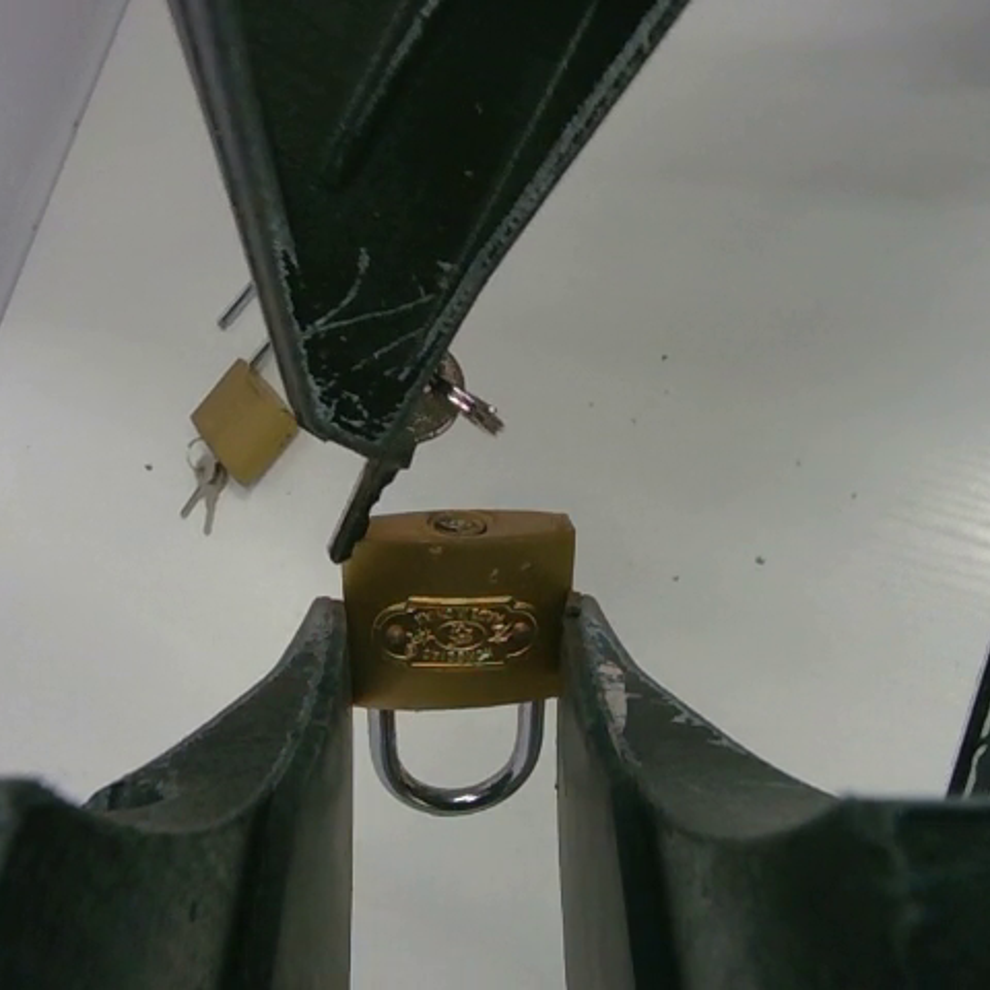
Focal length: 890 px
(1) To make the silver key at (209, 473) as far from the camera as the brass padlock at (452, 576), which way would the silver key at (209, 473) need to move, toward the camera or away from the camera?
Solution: toward the camera
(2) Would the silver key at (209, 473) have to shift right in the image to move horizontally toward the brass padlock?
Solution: yes
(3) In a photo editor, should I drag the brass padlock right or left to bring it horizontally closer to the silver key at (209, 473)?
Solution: left
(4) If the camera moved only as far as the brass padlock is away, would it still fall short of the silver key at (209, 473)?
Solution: yes
